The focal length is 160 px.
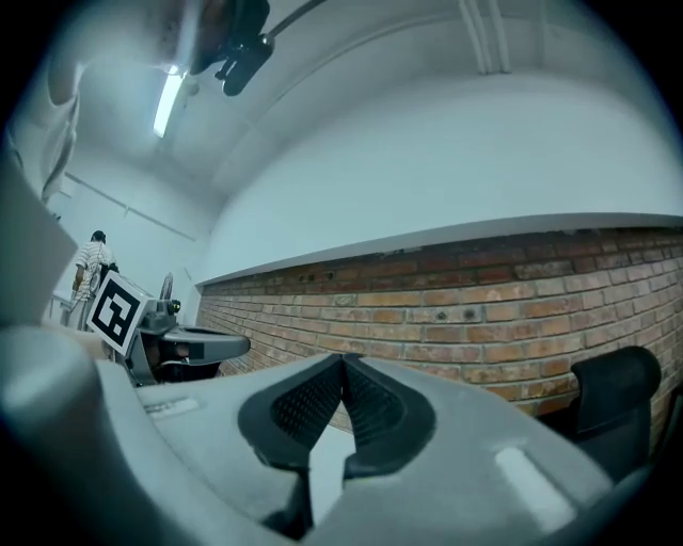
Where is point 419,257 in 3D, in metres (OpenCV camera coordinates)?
(0.278, -0.057, 0.556)

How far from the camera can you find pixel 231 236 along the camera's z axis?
1.405 metres

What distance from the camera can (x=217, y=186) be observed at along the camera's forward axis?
2.155 metres

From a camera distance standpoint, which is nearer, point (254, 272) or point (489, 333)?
point (489, 333)

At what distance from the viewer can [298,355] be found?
27.01 inches

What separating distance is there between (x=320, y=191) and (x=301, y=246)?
333mm

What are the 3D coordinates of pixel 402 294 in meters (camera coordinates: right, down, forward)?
(0.208, 0.077, 0.547)

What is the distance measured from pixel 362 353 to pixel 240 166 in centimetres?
277.3

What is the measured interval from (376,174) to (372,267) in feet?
1.329

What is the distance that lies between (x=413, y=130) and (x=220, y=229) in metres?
2.342

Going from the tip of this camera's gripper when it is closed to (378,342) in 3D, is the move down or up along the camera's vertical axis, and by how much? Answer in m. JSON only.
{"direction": "down", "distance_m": 0.191}

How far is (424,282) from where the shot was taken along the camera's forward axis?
52.2 cm

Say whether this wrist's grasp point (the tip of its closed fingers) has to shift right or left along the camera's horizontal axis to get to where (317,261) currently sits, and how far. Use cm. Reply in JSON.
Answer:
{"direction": "left", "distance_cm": 11.8}

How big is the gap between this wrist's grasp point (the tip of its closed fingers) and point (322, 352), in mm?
598

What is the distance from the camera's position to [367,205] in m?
0.589

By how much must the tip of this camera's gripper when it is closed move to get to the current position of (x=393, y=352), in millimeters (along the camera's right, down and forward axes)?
(171, 212, 387)

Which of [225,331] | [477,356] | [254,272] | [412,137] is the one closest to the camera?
[477,356]

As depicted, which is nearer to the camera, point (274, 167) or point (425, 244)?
point (425, 244)

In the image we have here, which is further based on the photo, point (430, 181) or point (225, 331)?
point (225, 331)

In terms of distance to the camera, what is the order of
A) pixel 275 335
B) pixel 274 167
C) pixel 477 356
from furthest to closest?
pixel 274 167 > pixel 275 335 > pixel 477 356

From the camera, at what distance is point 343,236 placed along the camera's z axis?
0.599 metres

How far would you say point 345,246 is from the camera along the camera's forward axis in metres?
0.591

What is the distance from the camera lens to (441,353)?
0.418 m

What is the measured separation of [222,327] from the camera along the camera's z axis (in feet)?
3.944

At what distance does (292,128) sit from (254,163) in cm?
79.6

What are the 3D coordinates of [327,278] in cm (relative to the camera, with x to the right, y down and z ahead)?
(-7.9, 2.7, 75.1)

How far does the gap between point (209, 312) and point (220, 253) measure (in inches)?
27.95
